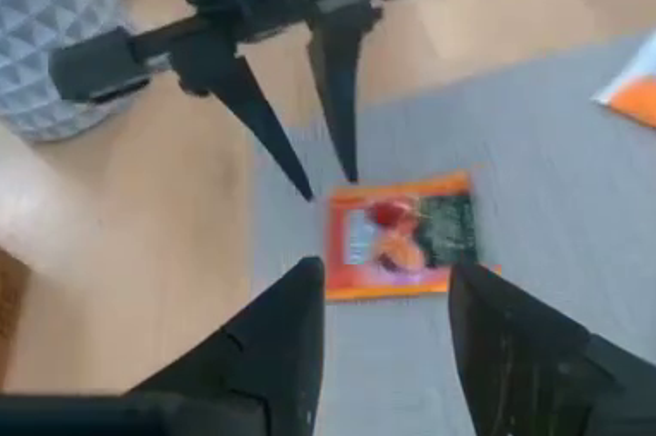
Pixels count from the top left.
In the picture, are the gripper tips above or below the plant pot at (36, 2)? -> below
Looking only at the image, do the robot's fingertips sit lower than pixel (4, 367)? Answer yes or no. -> no
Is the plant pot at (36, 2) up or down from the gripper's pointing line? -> up
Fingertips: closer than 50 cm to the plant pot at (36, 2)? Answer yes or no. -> yes
